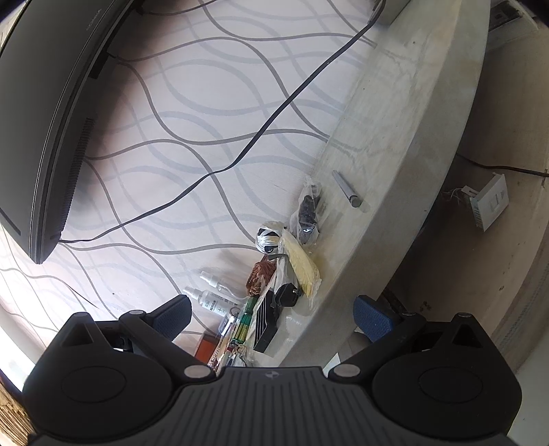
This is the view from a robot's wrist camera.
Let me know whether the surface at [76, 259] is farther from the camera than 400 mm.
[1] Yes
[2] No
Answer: 1
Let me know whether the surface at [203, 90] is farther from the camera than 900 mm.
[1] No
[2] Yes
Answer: 1
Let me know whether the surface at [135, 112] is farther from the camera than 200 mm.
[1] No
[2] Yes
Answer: 2
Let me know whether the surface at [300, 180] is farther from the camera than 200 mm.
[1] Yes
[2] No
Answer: 1
